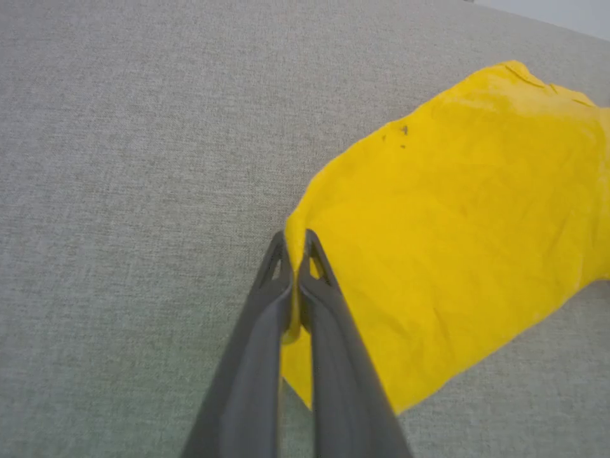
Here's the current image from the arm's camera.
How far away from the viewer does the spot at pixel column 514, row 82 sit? Around 0.186 m.
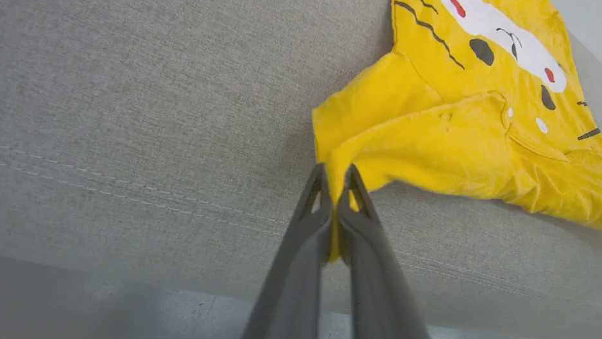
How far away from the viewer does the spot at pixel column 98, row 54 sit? Around 0.153 m.
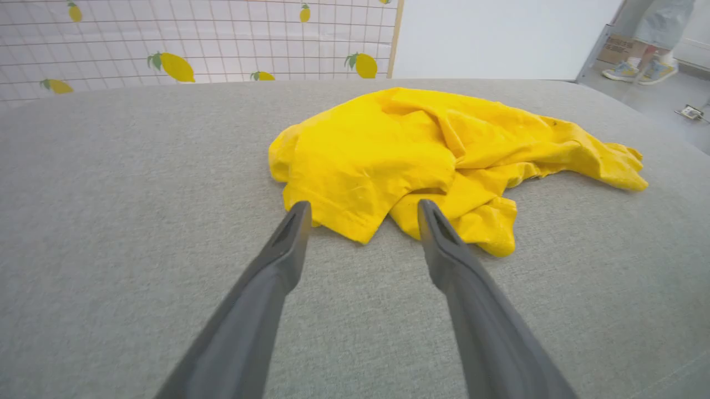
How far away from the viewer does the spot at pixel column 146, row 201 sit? Around 0.212 m.
